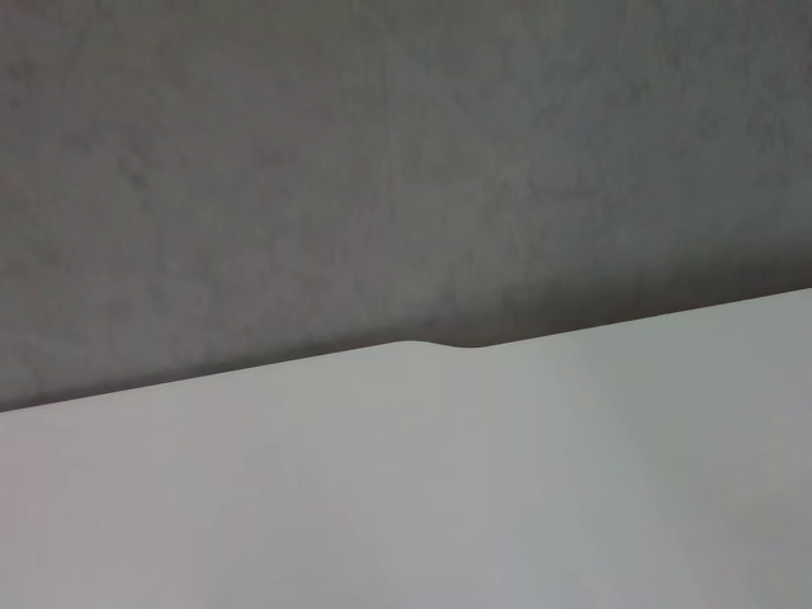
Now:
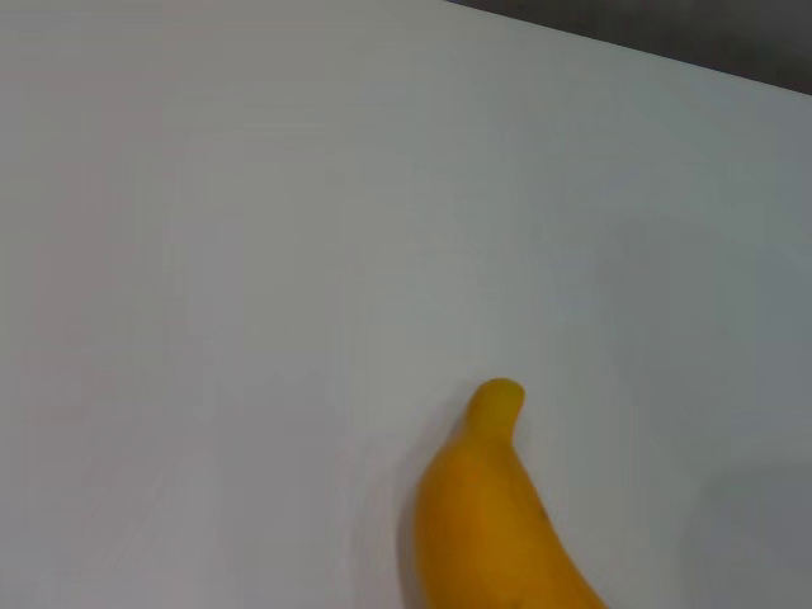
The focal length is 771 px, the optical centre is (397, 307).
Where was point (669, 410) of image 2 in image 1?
out of view
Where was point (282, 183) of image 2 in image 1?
[495, 548]
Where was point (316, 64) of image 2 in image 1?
[471, 438]
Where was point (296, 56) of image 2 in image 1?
[456, 438]
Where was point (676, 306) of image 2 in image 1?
[801, 533]
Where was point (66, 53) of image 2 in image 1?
[323, 506]
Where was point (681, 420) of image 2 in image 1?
out of view
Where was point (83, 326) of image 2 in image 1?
out of view
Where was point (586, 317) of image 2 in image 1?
[743, 570]
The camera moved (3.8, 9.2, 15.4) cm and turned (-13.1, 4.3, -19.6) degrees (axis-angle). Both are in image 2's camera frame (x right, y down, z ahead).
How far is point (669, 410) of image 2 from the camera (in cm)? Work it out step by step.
In image 1: out of view, so can't triangulate
Depth ≈ 31.3 cm
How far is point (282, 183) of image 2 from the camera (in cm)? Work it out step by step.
In image 1: (495, 548)
Lens distortion: small
Corrected for the turn = (495, 548) rotated by (13.1, -4.3, 19.6) degrees = (381, 375)
Shift in y = 375 − 183 = 192 px
Pixels from centre = 375 − 307 = 68 px
Depth = (focal length × move down − pixels from centre × move ahead) ÷ shift = (771 × 9.2 − 68 × 15.4) ÷ 192 = (7093.2 − 1047.2) ÷ 192 = 6046 ÷ 192 = 31.5 cm
